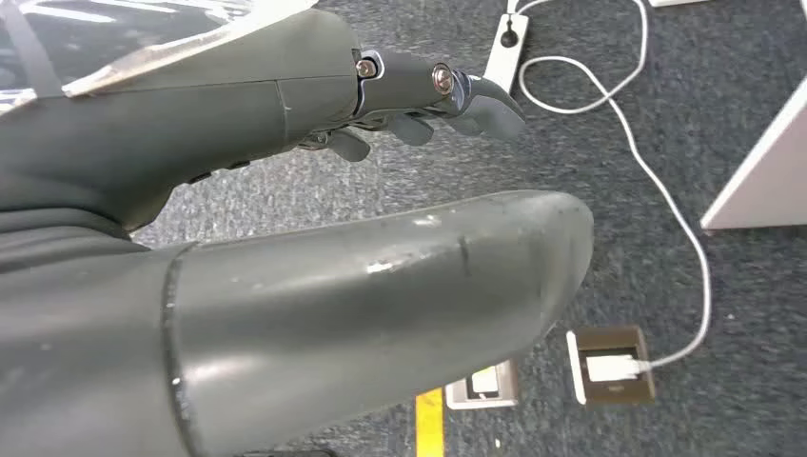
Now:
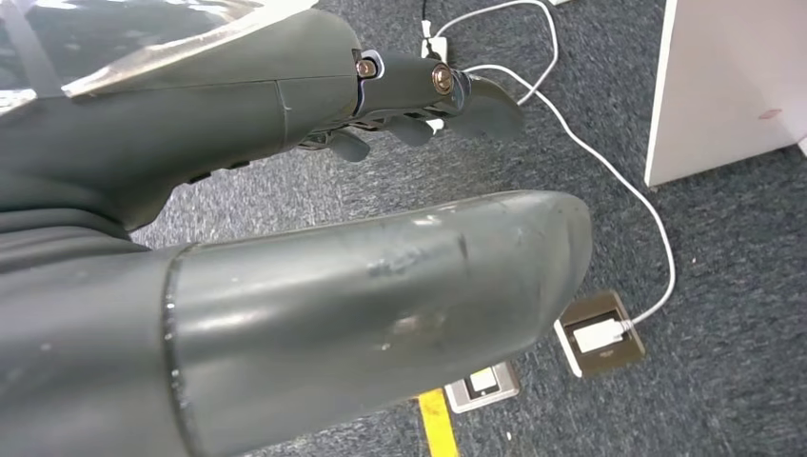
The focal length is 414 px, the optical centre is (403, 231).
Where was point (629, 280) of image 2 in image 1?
[657, 320]
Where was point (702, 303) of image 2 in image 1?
[727, 362]
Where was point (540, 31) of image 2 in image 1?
[630, 33]
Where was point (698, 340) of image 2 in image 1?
[713, 398]
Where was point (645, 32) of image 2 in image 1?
[745, 60]
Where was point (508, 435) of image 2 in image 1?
[497, 442]
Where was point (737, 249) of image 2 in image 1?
[779, 317]
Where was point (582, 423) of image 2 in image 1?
[574, 449]
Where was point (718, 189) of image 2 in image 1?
[778, 250]
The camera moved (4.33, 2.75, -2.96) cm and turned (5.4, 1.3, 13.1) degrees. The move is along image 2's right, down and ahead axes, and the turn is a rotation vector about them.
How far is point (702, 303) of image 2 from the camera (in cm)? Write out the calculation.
Same point in image 1: (727, 362)
Lens distortion: small
With the camera's turn undone = (727, 362) rotated by (-5.4, -1.3, -13.1) degrees = (746, 325)
Disparity in x = 746 − 702 = 44 px
Pixels from centre = 746 − 403 = 343 px
Depth = (focal length × move right − pixels from centre × move ahead) ÷ disparity = (414 × 4.33 − 343 × (-2.96)) ÷ 44 = (1792.62 − (-1015.28)) ÷ 44 = 2807.9 ÷ 44 = 63.8 cm
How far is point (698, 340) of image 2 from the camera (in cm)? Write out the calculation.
Same point in image 1: (713, 398)
Lens distortion: small
With the camera's turn undone = (713, 398) rotated by (-5.4, -1.3, -13.1) degrees = (744, 365)
Disparity in x = 744 − 698 = 46 px
Pixels from centre = 744 − 403 = 341 px
Depth = (focal length × move right − pixels from centre × move ahead) ÷ disparity = (414 × 4.33 − 341 × (-2.96)) ÷ 46 = (1792.62 − (-1009.36)) ÷ 46 = 2801.98 ÷ 46 = 60.9 cm
